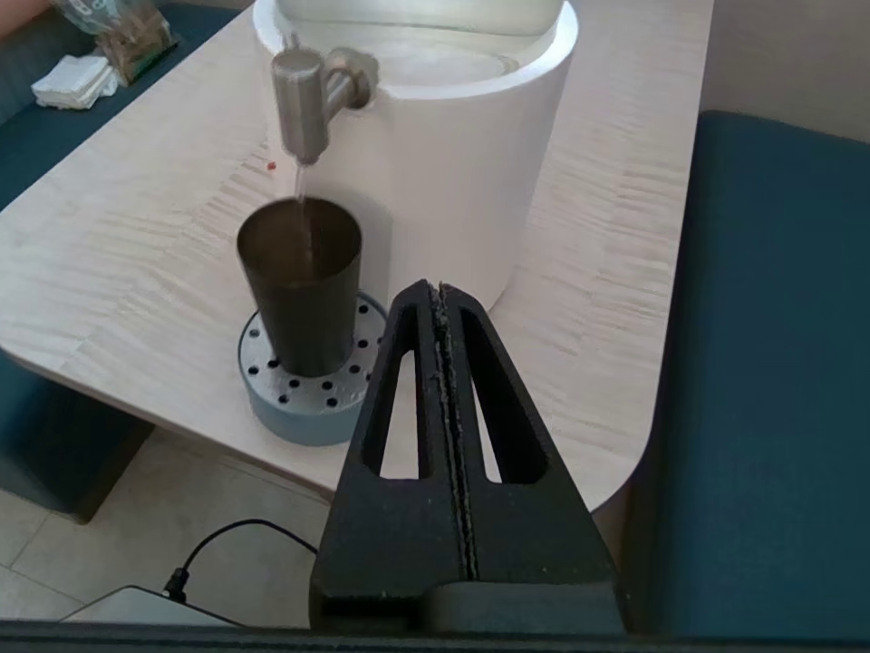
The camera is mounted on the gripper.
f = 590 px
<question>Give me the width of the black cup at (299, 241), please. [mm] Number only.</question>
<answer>66</answer>
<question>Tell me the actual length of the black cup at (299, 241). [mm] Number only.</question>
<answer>122</answer>
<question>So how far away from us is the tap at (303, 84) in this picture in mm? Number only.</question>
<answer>277</answer>
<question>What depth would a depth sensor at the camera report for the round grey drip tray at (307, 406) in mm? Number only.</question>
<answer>417</answer>
